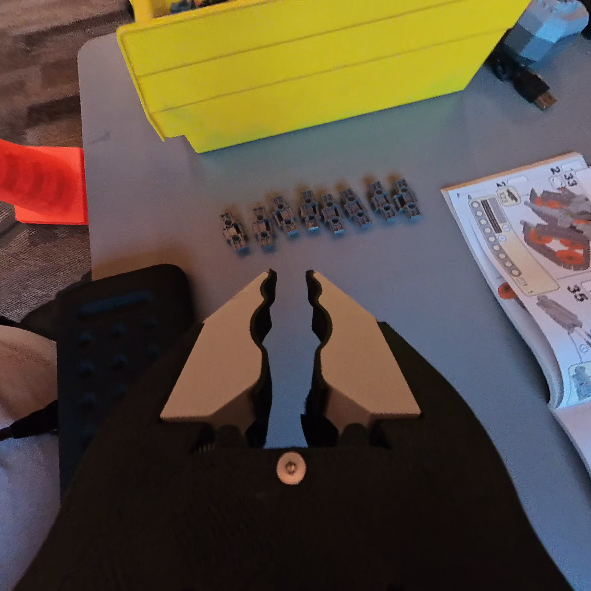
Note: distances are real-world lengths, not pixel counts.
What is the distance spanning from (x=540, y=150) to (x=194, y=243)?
0.32 m

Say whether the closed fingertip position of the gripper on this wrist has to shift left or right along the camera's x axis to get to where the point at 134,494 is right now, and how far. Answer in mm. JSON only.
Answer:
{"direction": "left", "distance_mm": 29}

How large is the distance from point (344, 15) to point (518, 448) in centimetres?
30.4

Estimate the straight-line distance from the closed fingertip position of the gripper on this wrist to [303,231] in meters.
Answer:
0.07

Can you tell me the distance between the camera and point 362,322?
95 mm

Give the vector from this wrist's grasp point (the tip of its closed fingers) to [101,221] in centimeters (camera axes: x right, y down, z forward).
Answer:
(-17.4, -5.3, 7.1)

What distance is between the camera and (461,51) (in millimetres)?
199

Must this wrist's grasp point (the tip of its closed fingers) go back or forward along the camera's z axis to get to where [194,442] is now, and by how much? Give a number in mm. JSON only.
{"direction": "back", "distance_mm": 95}

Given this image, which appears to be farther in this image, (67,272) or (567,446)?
(67,272)

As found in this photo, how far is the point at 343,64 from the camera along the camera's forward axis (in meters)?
0.18

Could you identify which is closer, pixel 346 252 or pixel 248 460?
pixel 248 460

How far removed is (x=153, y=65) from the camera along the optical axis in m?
0.15

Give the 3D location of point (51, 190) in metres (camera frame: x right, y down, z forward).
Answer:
(-0.885, -0.379, 0.899)

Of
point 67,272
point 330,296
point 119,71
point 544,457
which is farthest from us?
point 67,272

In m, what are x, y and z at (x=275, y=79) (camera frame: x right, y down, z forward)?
(-0.015, -0.159, 0.183)

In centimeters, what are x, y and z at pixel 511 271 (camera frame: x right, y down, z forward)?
(16.5, -1.8, 18.9)

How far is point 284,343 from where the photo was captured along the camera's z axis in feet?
0.63

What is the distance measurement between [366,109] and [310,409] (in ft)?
0.88

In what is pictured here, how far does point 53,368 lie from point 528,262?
44.5cm

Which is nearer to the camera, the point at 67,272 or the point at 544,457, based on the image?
the point at 544,457

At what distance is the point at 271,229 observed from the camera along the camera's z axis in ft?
0.69

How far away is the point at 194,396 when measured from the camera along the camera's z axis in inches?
2.70

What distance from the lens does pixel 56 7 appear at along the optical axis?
52.04 inches

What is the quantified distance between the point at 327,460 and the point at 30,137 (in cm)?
179.9

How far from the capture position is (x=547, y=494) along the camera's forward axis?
0.16 meters

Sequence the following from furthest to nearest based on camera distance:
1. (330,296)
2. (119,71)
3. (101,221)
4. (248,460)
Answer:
(119,71), (101,221), (330,296), (248,460)

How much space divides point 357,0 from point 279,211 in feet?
0.43
